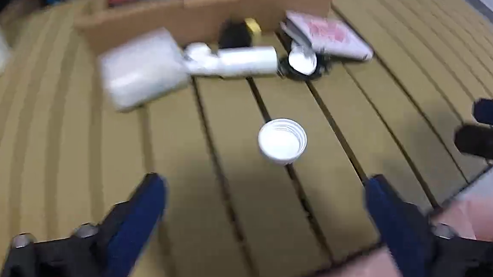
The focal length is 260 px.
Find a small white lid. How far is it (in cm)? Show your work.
Pixel: (281, 138)
Edges: (260, 129), (303, 151)
Size in the image = √((303 − 260)² + (151 − 129)²) = 48 px
Actual size ≈ 4.1 cm
Depth = focal length × actual size ÷ size in the image = 260 × 4.1 ÷ 48 = 22.2 cm
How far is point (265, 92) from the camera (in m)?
0.272
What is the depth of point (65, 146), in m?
0.213
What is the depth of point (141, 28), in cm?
25.9
